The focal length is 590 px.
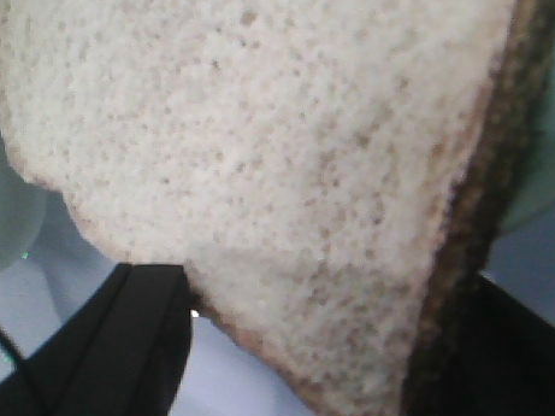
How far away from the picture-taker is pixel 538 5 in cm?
7.0

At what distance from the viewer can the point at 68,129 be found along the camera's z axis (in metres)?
0.139

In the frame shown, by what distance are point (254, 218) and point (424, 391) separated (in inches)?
1.53

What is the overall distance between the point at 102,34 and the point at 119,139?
22mm

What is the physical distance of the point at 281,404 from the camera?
18.3cm

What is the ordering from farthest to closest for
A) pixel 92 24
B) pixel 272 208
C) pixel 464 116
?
pixel 92 24 > pixel 272 208 > pixel 464 116

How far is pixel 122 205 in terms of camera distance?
5.07 inches

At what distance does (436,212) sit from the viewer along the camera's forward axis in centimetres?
8.0

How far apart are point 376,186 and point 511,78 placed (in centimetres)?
2.4

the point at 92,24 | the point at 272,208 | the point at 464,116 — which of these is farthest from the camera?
the point at 92,24

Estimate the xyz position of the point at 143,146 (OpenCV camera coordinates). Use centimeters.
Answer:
(-2.7, -1.3, 12.2)

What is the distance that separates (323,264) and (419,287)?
0.054ft

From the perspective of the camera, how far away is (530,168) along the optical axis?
87 mm

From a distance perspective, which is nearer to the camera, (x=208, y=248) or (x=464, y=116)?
(x=464, y=116)

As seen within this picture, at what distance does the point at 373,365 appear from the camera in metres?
0.091

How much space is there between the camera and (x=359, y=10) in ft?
0.274

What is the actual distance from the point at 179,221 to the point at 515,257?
0.212 ft

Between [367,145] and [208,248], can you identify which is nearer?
[367,145]

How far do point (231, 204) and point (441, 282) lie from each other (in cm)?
4.0

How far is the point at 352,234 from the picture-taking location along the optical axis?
0.295 feet

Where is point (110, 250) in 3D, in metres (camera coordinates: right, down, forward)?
(-0.037, 0.009, 0.134)

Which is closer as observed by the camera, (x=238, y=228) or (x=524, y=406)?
(x=524, y=406)

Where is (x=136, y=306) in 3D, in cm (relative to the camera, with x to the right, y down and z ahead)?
(-2.3, 1.6, 10.0)
